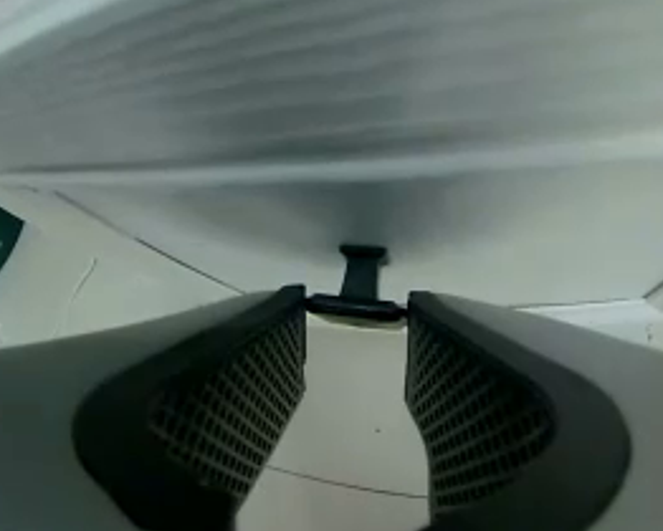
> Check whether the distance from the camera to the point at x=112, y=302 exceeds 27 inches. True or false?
true
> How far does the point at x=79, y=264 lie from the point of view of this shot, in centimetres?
105.4
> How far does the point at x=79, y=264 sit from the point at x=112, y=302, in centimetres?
23.2
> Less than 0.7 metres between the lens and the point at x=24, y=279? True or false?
false
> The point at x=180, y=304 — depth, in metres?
0.830
